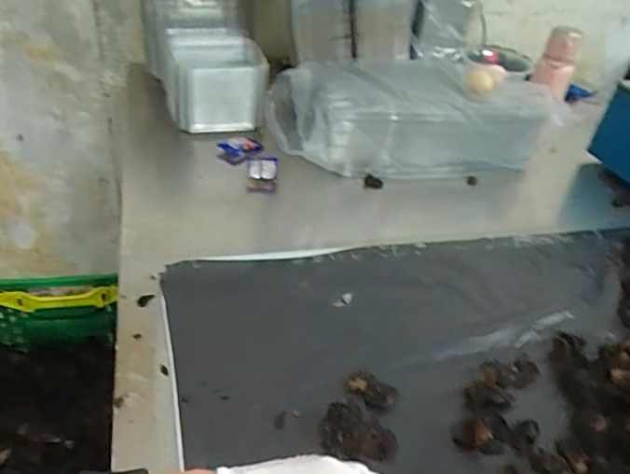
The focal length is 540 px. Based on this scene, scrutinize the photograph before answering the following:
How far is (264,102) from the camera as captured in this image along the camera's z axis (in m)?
1.094

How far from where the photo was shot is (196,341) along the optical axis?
593 millimetres

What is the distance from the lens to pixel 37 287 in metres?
1.051

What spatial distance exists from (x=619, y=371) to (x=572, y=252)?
287 mm

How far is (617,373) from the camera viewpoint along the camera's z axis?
24.92 inches

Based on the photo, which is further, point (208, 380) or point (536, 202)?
point (536, 202)

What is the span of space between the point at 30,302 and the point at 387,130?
776 millimetres

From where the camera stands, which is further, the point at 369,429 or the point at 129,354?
the point at 129,354

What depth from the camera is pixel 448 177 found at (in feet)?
3.415

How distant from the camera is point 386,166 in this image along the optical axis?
0.997 metres

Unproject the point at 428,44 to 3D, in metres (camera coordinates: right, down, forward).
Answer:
(0.269, -0.458, 1.282)

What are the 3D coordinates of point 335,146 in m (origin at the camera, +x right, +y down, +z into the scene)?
(0.037, -0.161, 0.952)

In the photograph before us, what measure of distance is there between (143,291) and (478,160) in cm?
67.5

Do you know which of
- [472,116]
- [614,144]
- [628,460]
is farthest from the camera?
[614,144]

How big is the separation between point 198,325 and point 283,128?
0.556 m

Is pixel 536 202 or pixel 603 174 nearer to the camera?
pixel 536 202

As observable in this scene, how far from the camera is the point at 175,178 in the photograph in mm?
972

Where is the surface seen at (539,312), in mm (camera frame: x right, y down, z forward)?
(307, 103, 738)

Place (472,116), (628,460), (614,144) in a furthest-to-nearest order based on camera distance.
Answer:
(614,144) → (472,116) → (628,460)

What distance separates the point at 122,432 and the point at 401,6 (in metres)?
0.987

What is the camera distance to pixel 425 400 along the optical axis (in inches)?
23.43

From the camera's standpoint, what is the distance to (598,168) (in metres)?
1.209

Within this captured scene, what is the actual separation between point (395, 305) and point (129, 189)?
45.3 cm
